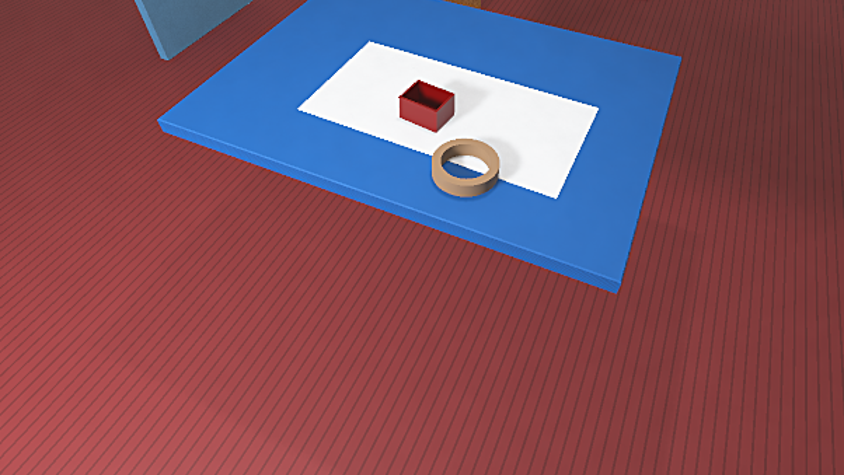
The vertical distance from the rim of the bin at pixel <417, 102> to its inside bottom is 4.0 centimetres.
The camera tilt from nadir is 38°.
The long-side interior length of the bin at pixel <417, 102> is 6.7 centimetres.
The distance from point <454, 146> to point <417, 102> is 10.2 centimetres.
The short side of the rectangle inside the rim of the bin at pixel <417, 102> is 5.0 centimetres.
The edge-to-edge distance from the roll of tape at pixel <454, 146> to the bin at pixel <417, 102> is 4.9 centimetres.
